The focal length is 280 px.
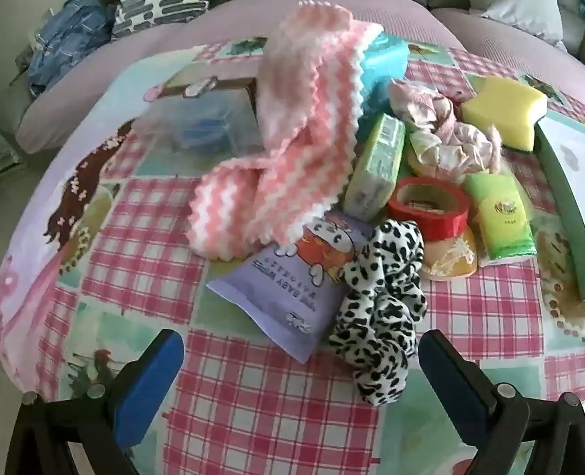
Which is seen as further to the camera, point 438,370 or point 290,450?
point 290,450

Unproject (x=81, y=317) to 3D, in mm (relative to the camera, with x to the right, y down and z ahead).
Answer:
(-169, 61, 167)

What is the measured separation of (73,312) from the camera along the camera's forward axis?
0.169m

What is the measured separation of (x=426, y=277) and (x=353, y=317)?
0.197 ft

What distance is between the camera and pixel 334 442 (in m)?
0.115

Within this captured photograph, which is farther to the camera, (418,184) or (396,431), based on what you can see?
(418,184)

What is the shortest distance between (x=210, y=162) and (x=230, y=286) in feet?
0.444

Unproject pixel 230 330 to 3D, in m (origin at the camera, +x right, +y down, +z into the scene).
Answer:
(-0.037, 0.054, 0.153)

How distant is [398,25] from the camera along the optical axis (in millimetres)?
386

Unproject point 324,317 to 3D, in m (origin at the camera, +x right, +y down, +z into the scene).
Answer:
(0.015, 0.038, 0.127)

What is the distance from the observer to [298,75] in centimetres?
15.4

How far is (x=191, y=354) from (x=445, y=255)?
0.163 metres

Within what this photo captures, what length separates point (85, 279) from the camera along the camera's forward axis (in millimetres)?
182

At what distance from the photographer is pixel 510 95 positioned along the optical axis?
0.176 m

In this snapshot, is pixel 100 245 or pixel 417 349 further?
pixel 100 245

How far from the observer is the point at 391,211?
158 mm

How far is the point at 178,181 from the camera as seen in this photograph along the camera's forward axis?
22.1cm

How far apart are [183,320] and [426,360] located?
0.139m

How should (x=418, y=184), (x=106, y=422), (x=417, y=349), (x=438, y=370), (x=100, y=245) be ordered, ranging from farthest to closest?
(x=100, y=245) > (x=418, y=184) > (x=417, y=349) > (x=438, y=370) > (x=106, y=422)

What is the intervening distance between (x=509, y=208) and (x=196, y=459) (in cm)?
25.3

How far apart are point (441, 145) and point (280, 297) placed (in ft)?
0.469

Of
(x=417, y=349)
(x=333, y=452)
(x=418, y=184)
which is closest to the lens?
(x=333, y=452)

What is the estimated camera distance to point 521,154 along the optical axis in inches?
7.69
